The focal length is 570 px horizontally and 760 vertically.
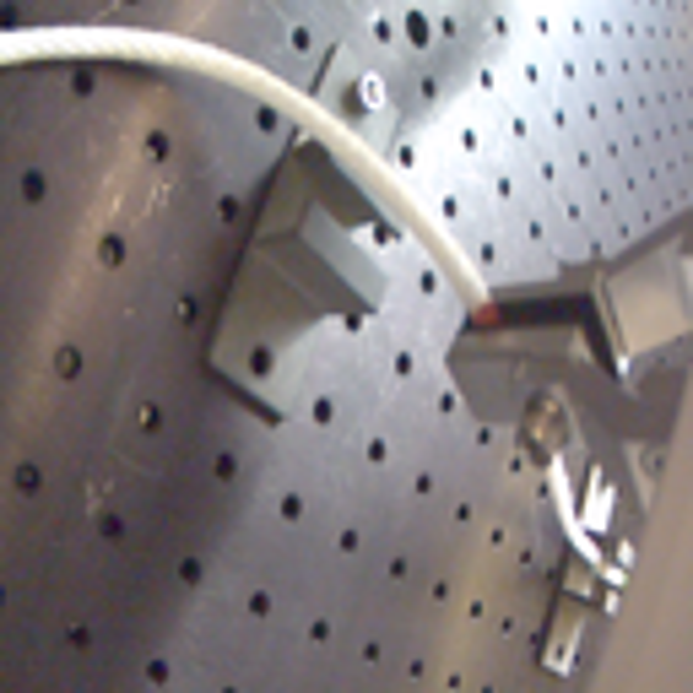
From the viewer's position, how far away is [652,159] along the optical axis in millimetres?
326

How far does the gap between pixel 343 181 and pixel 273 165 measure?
2.7cm

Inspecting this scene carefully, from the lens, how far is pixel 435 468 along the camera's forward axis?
8.21 inches

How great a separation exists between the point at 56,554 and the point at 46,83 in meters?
0.091

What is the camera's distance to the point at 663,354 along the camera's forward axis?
32.6cm

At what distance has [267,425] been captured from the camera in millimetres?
167

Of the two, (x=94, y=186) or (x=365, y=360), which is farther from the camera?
(x=365, y=360)

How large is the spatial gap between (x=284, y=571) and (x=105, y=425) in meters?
0.066

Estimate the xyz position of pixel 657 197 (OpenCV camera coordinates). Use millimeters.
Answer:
(200, -75, 330)

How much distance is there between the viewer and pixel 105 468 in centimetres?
13.8

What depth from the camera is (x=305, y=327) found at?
0.170 m

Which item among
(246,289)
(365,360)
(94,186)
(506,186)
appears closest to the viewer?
(94,186)

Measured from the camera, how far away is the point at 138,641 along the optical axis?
0.143 meters

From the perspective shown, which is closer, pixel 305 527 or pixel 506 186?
pixel 305 527

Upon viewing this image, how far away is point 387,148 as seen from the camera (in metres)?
0.190

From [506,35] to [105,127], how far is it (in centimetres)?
17.6

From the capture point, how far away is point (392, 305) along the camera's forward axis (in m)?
0.194

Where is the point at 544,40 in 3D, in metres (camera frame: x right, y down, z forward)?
(0.093, -0.113, 0.251)

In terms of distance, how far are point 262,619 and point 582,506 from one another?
0.179 m

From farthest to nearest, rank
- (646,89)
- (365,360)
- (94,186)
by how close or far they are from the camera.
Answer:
(646,89) → (365,360) → (94,186)

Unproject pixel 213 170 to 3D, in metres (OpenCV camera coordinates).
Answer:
(-0.039, -0.038, 0.155)

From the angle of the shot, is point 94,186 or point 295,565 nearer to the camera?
point 94,186

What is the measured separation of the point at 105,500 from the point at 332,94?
0.376 ft
